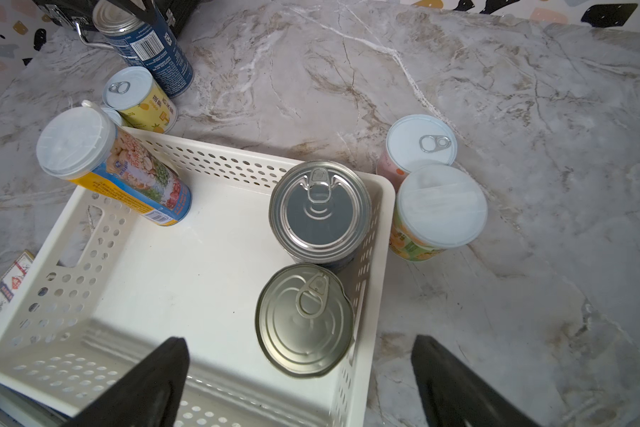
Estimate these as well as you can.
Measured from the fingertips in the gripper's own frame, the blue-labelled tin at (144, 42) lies 220 millimetres left, 136 millimetres up and 327 millimetres forward.
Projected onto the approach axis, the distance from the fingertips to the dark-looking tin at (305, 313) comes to 65 millimetres.
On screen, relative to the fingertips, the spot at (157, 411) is lower.
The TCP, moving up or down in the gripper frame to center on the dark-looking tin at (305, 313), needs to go 54 millimetres down.
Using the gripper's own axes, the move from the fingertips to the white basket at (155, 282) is 188 millimetres left, 124 millimetres down and 173 millimetres forward.
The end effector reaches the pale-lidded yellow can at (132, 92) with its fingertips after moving 242 millimetres left, 77 millimetres up and 309 millimetres forward.
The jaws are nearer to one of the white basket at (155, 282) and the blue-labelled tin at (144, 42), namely the white basket.
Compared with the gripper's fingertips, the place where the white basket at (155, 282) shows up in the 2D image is higher.
